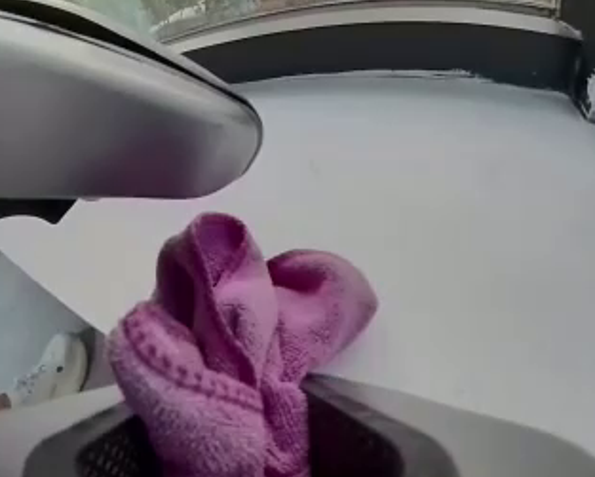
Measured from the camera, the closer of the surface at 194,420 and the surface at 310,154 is the surface at 194,420.
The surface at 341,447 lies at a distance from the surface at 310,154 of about 17.8 cm.
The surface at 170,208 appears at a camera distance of 20.1 cm.
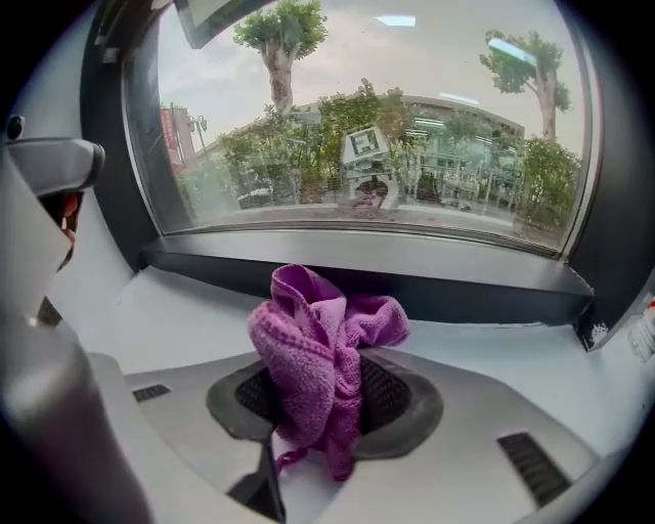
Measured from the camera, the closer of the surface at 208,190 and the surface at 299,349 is the surface at 299,349.
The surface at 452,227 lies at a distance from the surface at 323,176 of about 15.5 cm.
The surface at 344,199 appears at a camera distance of 16.6 cm.
